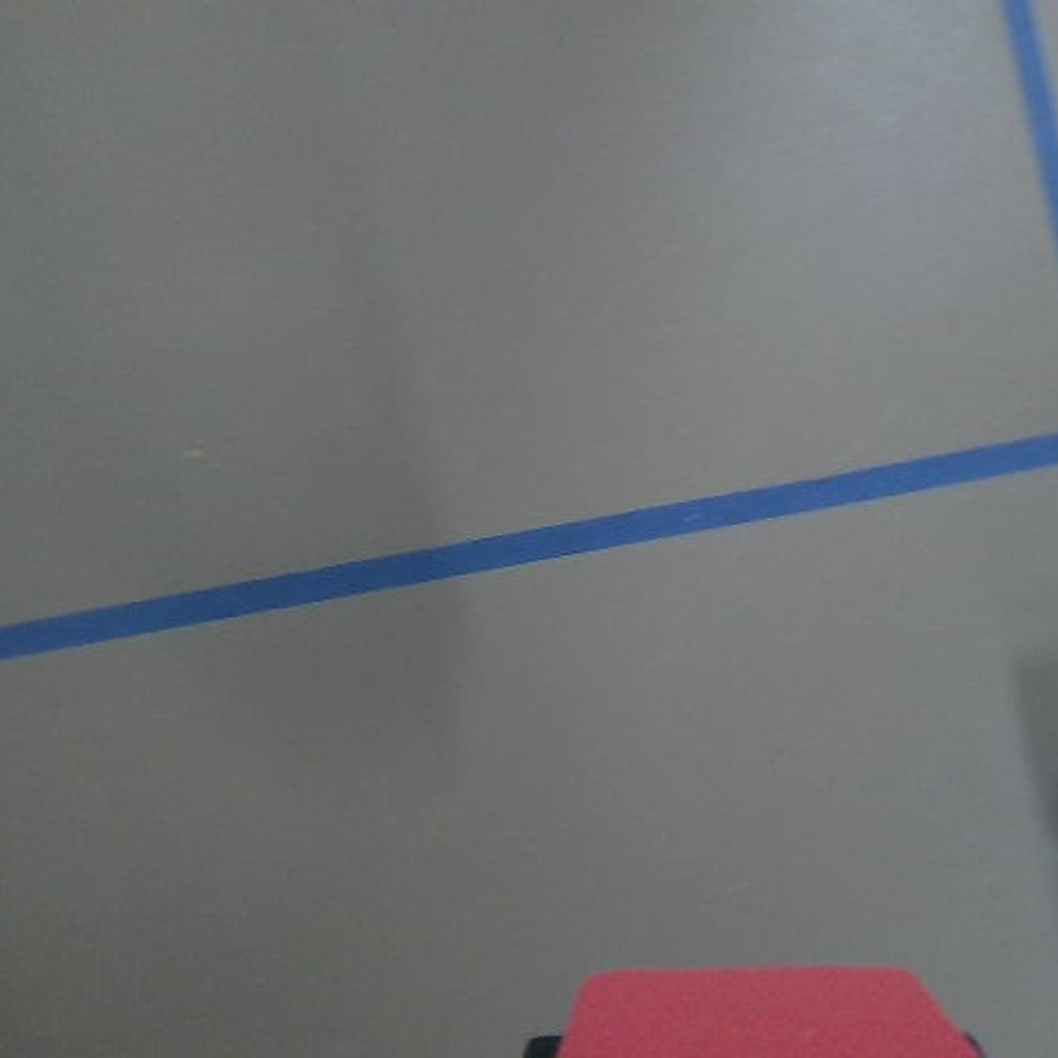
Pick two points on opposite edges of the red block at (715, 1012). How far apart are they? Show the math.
Real size ~ 5.1 cm
Edges: (574, 1012), (942, 1012)
Size in the image = 942 - 574 = 368 px
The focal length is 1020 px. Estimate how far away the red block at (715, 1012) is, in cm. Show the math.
Depth = focal length * real size / size in the image = 1020 * 5.1 / 368 = 14.1 cm
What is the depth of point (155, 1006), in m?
0.30
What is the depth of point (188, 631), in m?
0.31
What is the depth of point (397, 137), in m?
0.32
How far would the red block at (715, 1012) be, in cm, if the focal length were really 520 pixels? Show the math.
Depth = focal length * real size / size in the image = 520 * 5.1 / 368 = 7.2 cm
